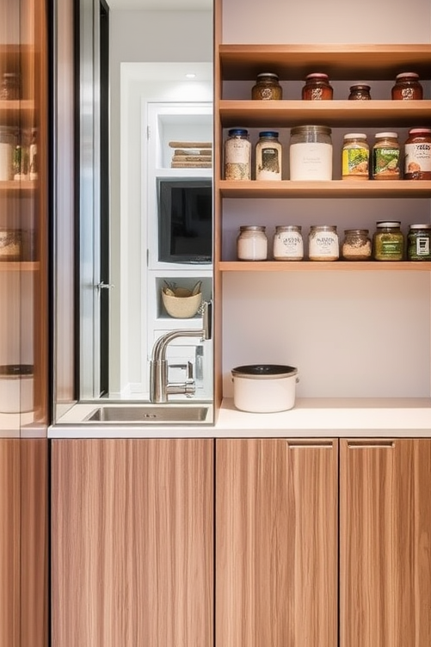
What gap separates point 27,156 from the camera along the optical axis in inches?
86.4

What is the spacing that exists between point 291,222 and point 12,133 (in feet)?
3.77

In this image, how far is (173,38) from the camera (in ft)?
8.15

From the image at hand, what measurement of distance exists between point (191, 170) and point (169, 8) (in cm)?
47

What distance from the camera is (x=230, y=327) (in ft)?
9.72

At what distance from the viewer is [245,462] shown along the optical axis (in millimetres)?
2453

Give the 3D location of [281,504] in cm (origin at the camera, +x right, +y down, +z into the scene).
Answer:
(18, 49, 246)

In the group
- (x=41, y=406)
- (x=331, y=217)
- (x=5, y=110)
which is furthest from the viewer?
(x=331, y=217)

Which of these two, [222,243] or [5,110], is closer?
[5,110]

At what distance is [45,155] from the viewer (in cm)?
238

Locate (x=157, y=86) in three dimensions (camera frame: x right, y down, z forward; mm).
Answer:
(-167, -689, 2523)

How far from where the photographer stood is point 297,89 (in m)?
2.94

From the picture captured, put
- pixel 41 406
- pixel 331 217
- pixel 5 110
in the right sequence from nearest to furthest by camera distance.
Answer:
pixel 5 110 → pixel 41 406 → pixel 331 217

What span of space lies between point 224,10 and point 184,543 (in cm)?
170

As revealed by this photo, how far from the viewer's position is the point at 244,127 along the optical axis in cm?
289

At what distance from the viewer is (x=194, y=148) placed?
8.25ft

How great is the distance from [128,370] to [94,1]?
1.08 m

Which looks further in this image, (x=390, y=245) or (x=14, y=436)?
(x=390, y=245)

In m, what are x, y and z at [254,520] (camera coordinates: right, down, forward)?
(0.11, 0.54, 2.47)

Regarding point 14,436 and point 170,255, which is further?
point 170,255

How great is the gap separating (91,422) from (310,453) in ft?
2.00

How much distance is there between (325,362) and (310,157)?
0.71 meters

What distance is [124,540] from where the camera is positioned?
2.47 metres
